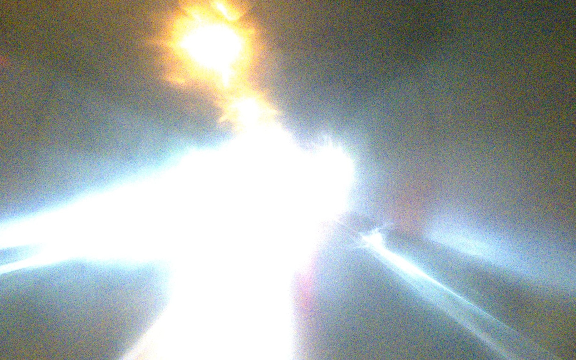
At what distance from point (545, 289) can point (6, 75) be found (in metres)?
12.0

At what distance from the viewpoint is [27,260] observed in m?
11.5

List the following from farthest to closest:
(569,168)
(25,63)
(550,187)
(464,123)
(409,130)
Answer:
(409,130) > (25,63) > (464,123) > (550,187) > (569,168)

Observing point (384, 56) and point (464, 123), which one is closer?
point (464, 123)

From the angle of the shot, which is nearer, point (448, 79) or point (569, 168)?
point (569, 168)

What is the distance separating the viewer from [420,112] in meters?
16.4

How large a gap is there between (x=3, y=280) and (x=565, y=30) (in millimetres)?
9579

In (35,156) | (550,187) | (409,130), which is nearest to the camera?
(550,187)

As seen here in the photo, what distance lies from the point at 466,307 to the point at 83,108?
564 inches

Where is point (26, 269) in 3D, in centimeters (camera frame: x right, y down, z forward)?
(-479, 157, 1069)

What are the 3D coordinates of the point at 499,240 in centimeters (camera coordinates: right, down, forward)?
(374, 102, 1009)

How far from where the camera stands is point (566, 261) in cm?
761

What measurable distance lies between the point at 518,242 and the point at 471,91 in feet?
11.5

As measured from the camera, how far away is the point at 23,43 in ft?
42.7

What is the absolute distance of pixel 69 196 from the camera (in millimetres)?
17441

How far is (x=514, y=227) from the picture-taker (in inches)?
383

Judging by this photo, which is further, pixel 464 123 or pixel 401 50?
pixel 401 50

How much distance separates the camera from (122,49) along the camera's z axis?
1526 centimetres

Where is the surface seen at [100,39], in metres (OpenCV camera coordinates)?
(-4.49, -3.20, 14.02)

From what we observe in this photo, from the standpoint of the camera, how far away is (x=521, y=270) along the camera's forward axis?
8.89 meters

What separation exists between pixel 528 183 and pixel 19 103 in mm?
11594

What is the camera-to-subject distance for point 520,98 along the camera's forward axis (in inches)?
370

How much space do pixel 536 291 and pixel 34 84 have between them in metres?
12.4
